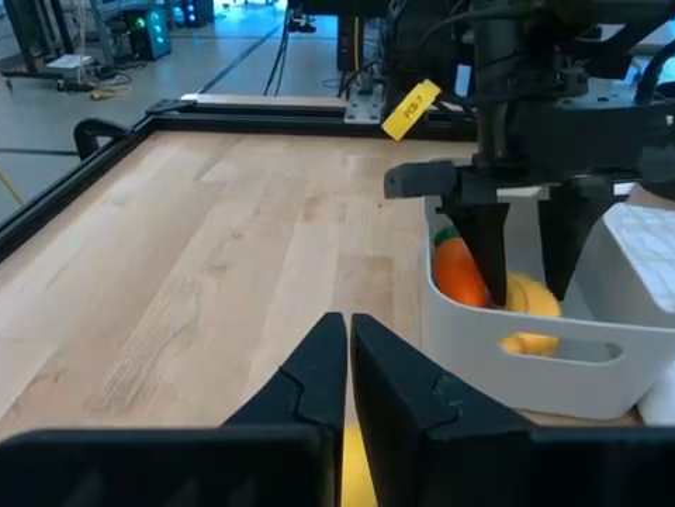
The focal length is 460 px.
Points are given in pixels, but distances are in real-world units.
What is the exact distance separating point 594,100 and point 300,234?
0.258m

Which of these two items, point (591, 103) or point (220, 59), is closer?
point (591, 103)

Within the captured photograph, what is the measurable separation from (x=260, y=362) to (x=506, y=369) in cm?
15.1

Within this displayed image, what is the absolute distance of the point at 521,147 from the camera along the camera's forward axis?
26.5cm

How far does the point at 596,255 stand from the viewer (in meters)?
0.342

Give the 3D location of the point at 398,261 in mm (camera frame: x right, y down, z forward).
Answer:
(52, 7, 397)

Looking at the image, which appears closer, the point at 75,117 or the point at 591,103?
the point at 591,103

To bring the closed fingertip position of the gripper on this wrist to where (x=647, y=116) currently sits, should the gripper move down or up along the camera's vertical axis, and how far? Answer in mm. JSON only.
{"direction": "up", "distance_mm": 88}

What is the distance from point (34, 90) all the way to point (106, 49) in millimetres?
643

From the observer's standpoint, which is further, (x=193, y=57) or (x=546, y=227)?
(x=193, y=57)

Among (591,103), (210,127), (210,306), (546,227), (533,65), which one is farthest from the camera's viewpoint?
(210,127)

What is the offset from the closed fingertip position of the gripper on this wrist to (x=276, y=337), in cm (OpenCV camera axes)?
(-4.7, 3.9, 21.0)

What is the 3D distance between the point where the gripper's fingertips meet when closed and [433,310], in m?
0.140

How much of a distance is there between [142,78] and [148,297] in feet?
12.763

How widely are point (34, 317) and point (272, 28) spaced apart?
5169 millimetres

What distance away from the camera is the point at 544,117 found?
25.0 cm

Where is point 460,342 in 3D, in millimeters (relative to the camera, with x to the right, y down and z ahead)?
(64, 47, 243)

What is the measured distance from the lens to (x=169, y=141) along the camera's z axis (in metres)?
0.614

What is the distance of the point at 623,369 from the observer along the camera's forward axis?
0.766 ft

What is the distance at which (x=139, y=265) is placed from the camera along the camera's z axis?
386 millimetres

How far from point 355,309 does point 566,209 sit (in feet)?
0.517

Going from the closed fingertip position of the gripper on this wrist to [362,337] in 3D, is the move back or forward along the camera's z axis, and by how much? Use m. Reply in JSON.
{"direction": "back", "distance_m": 0.019}

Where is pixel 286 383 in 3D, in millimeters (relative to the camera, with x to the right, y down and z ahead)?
(-8, 20, 70)

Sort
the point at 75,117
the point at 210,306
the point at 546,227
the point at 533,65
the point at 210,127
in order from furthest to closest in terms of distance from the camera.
the point at 75,117, the point at 210,127, the point at 210,306, the point at 546,227, the point at 533,65

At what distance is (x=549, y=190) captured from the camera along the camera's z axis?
32.2cm

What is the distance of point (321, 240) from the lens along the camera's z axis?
423 mm

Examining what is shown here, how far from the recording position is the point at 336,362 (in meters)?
0.078
